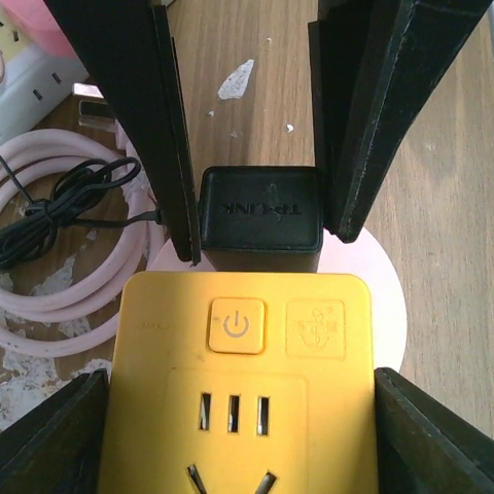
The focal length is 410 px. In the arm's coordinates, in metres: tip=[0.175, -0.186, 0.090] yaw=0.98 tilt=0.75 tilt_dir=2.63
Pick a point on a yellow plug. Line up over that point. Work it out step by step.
Yellow plug: at (241, 388)
Going straight down, the gripper lands at: (237, 396)
Offset right in the picture ≈ 0.002 m
Offset up in the picture ≈ 0.003 m
Picture right, in the arm's axes = (cos(yaw), sin(yaw)) = (cos(0.98), sin(0.98)) = (0.557, 0.830)
Picture up, in the arm's axes = (-sin(yaw), cos(yaw)) = (-0.830, 0.557)
Move = offset right × picture right + offset up × picture up = 0.002 × (0.557, 0.830) + 0.003 × (-0.830, 0.557) = (-0.001, 0.003) m
New position = tip + move = (0.175, -0.186) + (-0.001, 0.003) = (0.174, -0.183) m
Distance to move = √((-0.001)² + 0.003²) = 0.003 m
Lined up already (within 0.02 m)? 0.003 < 0.02, so yes
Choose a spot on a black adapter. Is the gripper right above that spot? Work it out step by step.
Black adapter: at (261, 211)
Going straight down, the gripper lands at: (237, 396)
Offset right in the picture ≈ 0.007 m
Offset up in the picture ≈ 0.048 m
Picture right, in the arm's axes = (cos(yaw), sin(yaw)) = (cos(0.98), sin(0.98)) = (0.557, 0.830)
Picture up, in the arm's axes = (-sin(yaw), cos(yaw)) = (-0.830, 0.557)
Move = offset right × picture right + offset up × picture up = 0.007 × (0.557, 0.830) + 0.048 × (-0.830, 0.557) = (-0.036, 0.033) m
New position = tip + move = (0.175, -0.186) + (-0.036, 0.033) = (0.139, -0.153) m
Distance to move = √((-0.036)² + 0.033²) = 0.049 m
Lined up (within 0.02 m)? 0.049 ≥ 0.02, so no
